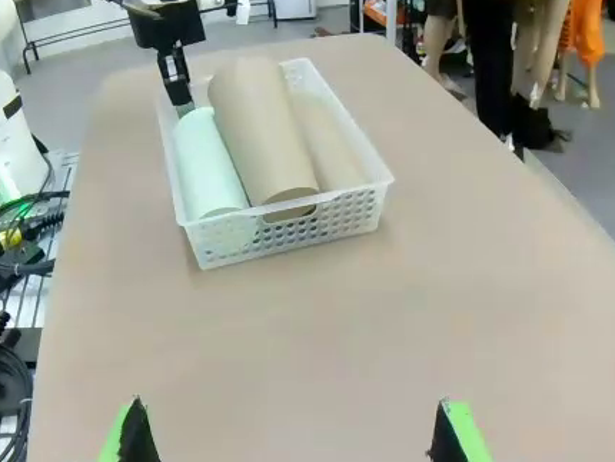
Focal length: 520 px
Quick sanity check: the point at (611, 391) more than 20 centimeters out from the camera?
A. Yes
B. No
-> A
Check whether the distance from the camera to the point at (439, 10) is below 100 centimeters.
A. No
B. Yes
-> A
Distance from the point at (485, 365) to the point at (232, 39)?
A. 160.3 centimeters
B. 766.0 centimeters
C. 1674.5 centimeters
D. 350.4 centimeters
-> D
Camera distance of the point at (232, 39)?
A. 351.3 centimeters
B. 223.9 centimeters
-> A
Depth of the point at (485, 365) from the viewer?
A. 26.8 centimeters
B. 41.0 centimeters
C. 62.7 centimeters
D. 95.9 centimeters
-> B
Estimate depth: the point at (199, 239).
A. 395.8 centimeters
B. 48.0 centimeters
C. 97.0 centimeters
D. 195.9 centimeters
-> B
